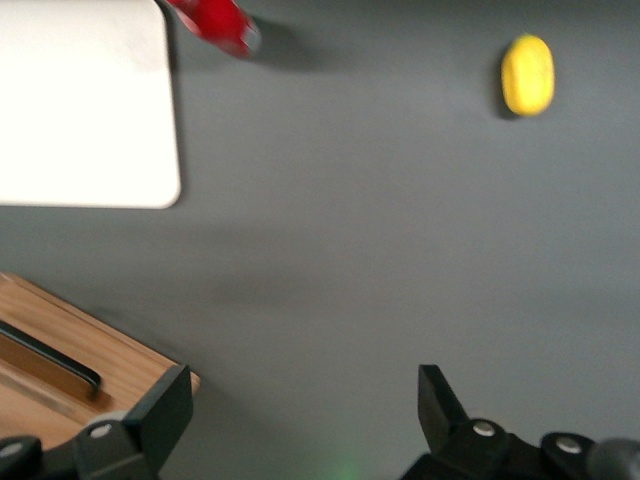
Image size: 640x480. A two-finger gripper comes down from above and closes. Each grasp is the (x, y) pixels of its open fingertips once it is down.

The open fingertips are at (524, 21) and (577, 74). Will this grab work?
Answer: No

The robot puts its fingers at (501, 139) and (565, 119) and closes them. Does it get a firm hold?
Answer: No

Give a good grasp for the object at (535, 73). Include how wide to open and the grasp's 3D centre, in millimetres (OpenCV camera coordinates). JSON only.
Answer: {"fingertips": [[497, 52], [549, 104]], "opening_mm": 88, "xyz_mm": [234, -190, 449]}

